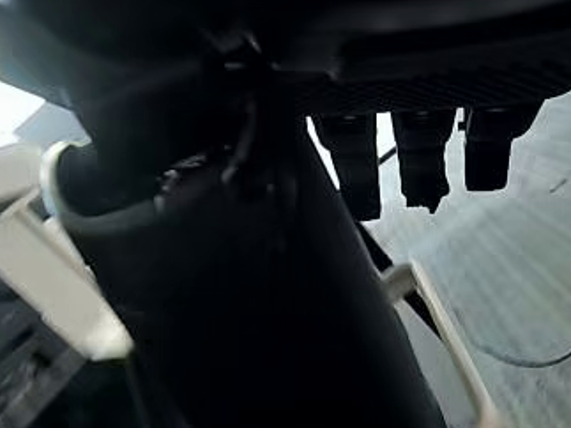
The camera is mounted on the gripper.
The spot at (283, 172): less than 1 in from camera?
no
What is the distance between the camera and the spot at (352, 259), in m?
about 0.074 m
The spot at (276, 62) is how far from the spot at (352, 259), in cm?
about 2.8 cm
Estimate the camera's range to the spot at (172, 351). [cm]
about 7.2 cm
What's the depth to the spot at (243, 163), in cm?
about 6.5 cm
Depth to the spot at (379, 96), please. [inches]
about 2.9 in
